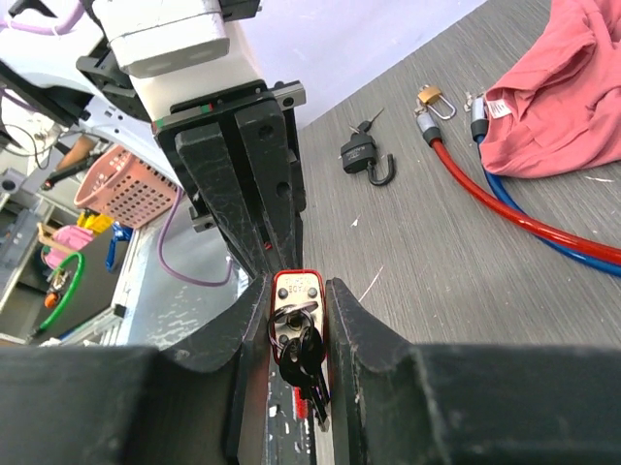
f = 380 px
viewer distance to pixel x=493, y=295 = 0.389 m
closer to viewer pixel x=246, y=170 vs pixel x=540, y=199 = Pixel x=246, y=170
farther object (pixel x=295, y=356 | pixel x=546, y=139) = Pixel x=546, y=139
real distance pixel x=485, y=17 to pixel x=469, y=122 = 0.230 m
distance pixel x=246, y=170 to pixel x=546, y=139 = 0.389 m
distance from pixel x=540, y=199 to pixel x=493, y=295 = 0.121 m
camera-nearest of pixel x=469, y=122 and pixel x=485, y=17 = Pixel x=469, y=122
